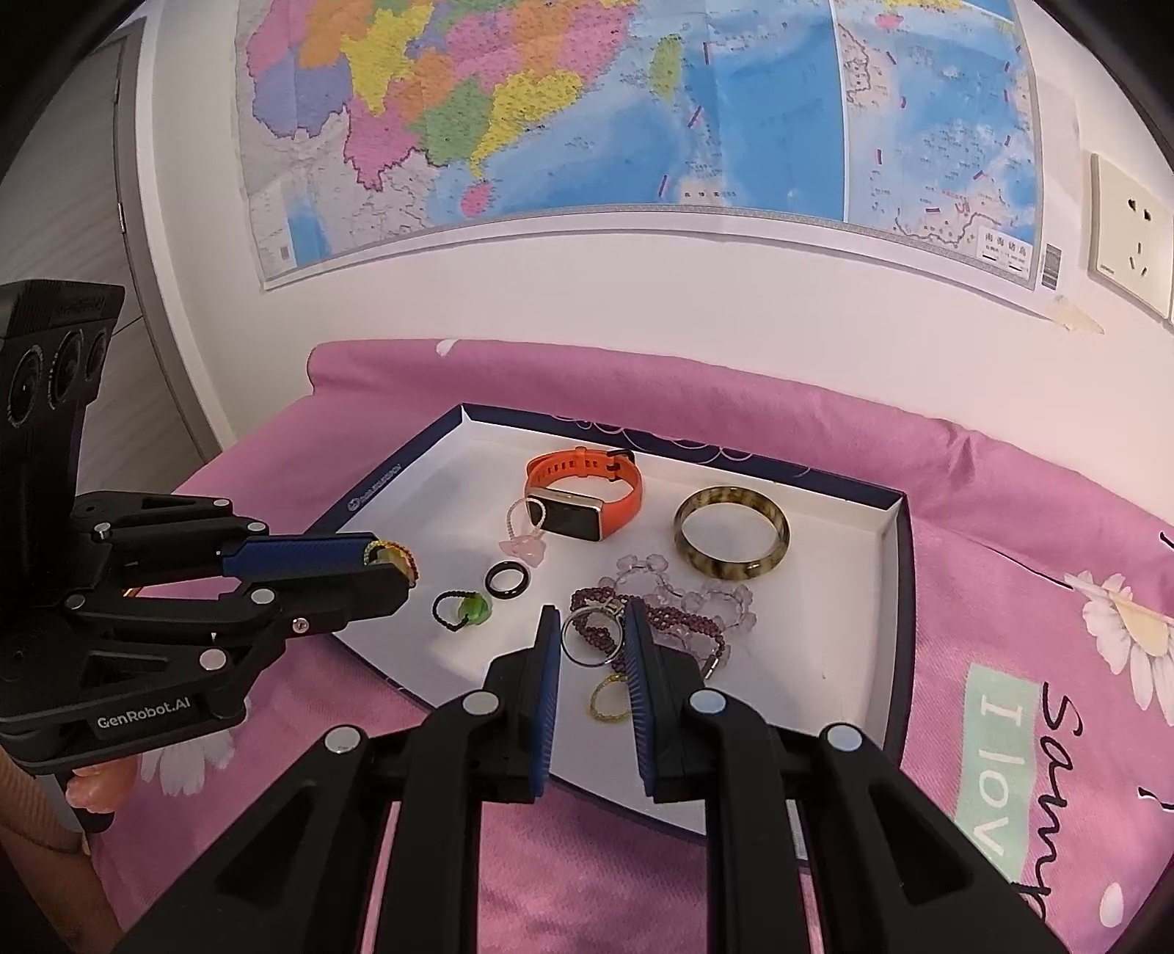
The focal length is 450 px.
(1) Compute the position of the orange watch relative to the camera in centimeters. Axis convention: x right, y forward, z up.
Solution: (-1.0, 23.0, -0.4)
